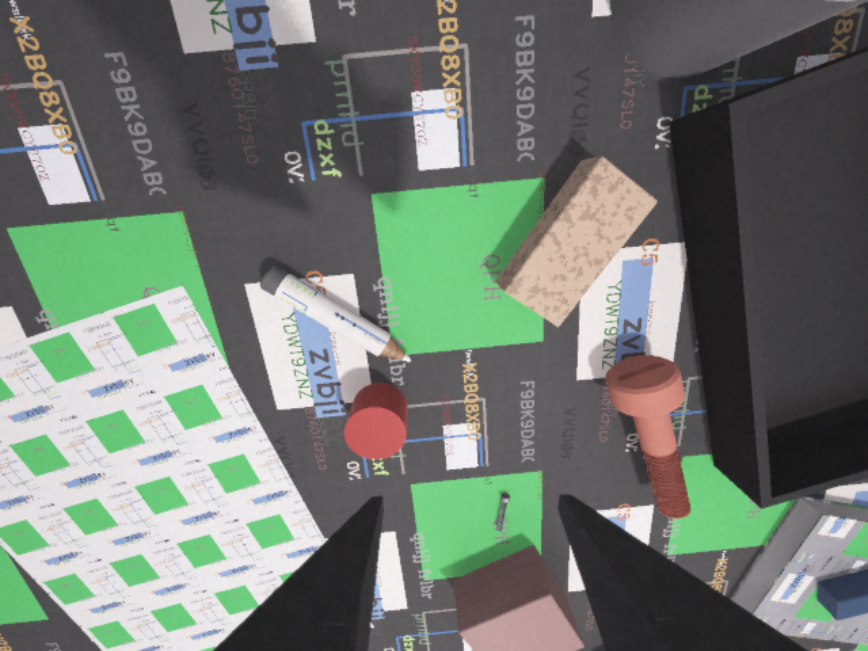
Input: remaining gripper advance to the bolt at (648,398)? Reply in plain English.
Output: The remaining forward travel before the fingers are even with the bolt at (648,398) is 10.7 centimetres.
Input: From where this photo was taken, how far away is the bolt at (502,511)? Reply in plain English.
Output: Measured from the camera, the bolt at (502,511) is 26.1 centimetres away.
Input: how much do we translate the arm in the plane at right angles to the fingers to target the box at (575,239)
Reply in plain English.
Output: To face the box at (575,239) head-on, the hand should translate 6.2 centimetres to the right and 5.3 centimetres up.
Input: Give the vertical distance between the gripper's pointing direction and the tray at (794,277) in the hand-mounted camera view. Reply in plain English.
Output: In the wrist view, the vertical jog that puts the tool tip in line with the tray is 3.0 centimetres up.
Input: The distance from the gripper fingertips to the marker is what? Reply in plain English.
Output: Straight-line range from the fingertips to the marker: 13.9 centimetres.
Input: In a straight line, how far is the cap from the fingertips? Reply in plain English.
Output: The gap from the gripper tips to the cap is around 12.7 centimetres.
